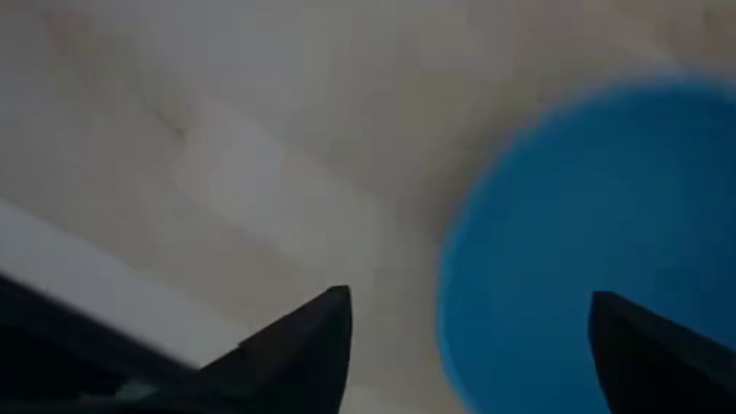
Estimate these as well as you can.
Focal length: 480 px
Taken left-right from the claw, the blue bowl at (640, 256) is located 9.4 cm right.
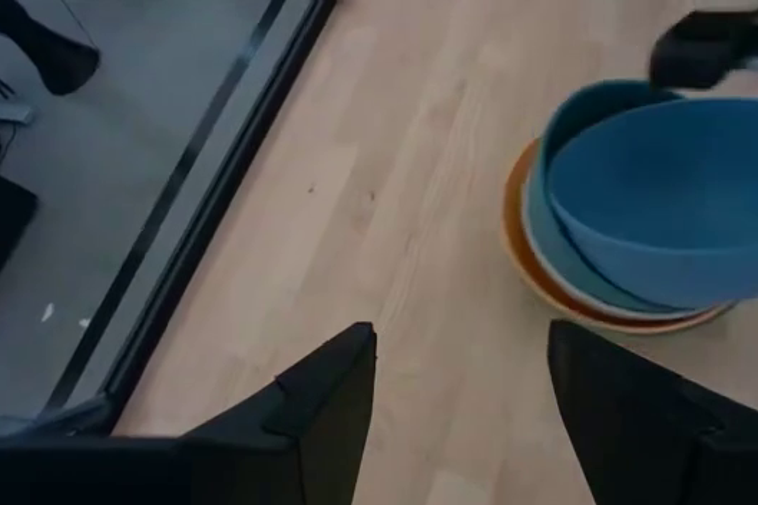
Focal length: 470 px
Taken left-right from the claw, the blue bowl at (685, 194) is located 15.3 cm right.
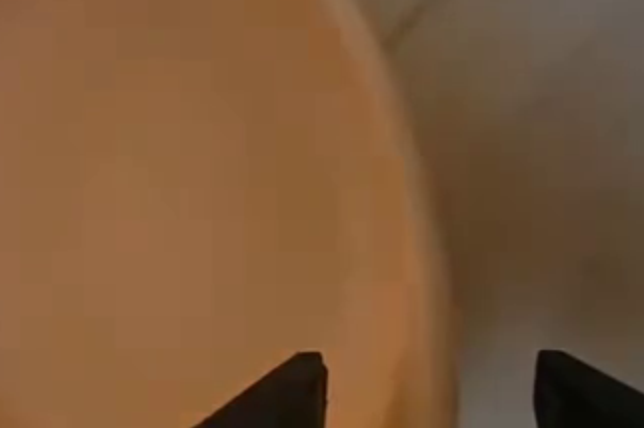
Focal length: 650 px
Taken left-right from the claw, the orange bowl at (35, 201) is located 9.1 cm left.
